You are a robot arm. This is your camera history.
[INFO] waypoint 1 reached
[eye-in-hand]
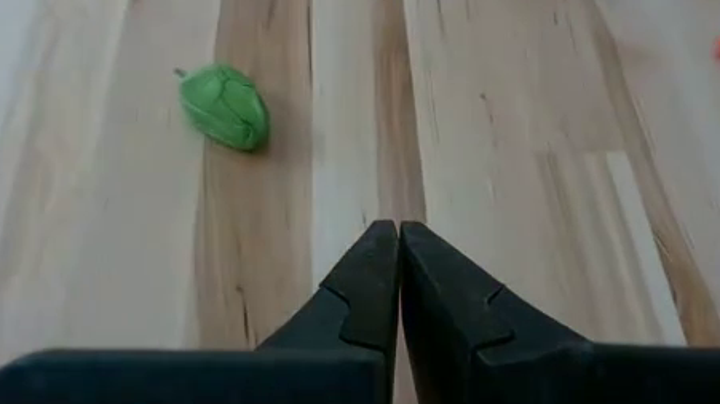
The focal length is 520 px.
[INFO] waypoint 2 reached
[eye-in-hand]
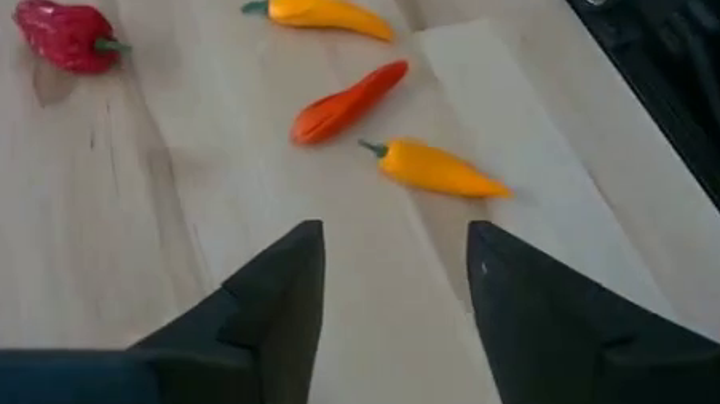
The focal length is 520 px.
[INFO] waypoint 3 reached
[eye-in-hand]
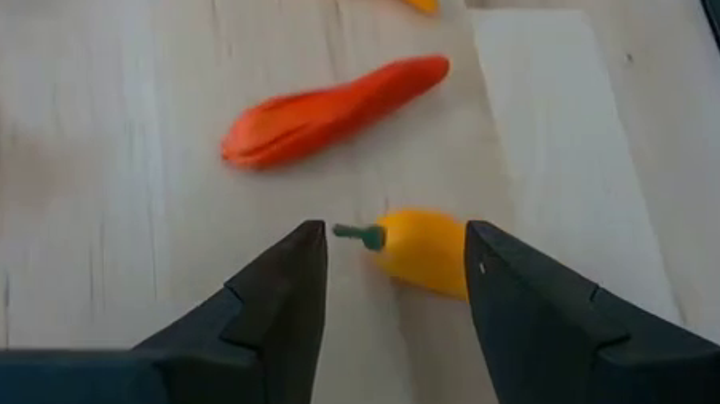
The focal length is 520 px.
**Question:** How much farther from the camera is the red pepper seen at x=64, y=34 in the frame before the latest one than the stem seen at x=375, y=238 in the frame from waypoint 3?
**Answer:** 75 millimeters

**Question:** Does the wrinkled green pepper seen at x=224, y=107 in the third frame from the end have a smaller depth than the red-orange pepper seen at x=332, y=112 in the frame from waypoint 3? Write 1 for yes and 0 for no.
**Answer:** 0

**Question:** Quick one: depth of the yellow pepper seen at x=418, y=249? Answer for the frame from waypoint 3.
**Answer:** 119 millimeters

